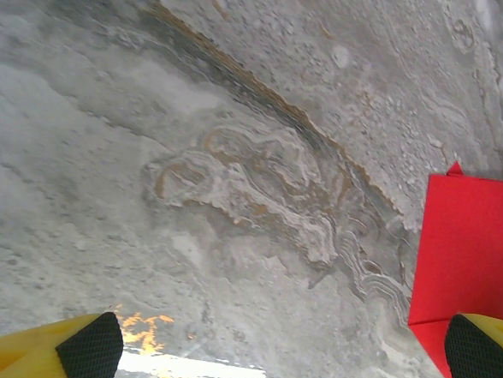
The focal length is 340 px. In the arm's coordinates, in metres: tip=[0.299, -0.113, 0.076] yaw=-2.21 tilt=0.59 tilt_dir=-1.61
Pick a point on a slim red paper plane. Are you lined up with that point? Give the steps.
Slim red paper plane: at (477, 219)
Spot straight below the gripper: (213, 269)
Gap right in the picture ≈ 0.188 m
Gap up in the picture ≈ 0.007 m
Picture right, in the arm's axes = (cos(yaw), sin(yaw)) = (cos(-2.21), sin(-2.21)) = (-0.597, -0.803)
Picture up, in the arm's axes = (-sin(yaw), cos(yaw)) = (0.803, -0.597)
Move = gap right × picture right + gap up × picture up = 0.188 × (-0.597, -0.803) + 0.007 × (0.803, -0.597) = (-0.107, -0.155) m
New position = tip + move = (0.299, -0.113) + (-0.107, -0.155) = (0.192, -0.268) m
Length of the move = √((-0.107)² + (-0.155)²) = 0.188 m
Lined up (within 0.02 m)? 0.188 ≥ 0.02, so no
